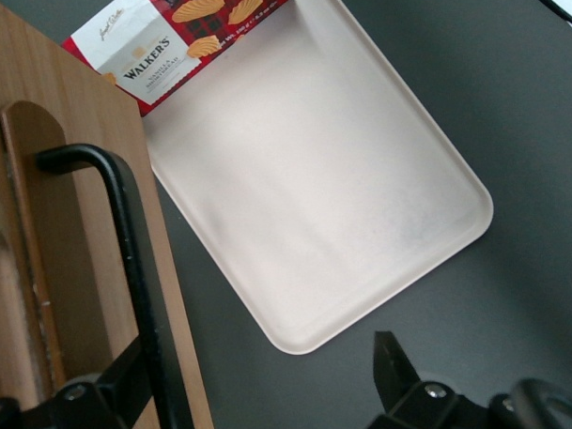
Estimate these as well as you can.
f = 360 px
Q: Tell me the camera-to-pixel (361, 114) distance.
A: 0.379 metres
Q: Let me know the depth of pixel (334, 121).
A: 0.382 metres
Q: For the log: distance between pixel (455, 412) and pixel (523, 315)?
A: 0.341 metres
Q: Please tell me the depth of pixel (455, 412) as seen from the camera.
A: 0.089 metres
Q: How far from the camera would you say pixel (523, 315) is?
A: 0.361 metres
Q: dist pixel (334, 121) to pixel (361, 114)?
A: 0.028 metres
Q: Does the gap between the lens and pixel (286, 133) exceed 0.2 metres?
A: yes
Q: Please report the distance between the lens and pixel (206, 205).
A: 0.398 metres
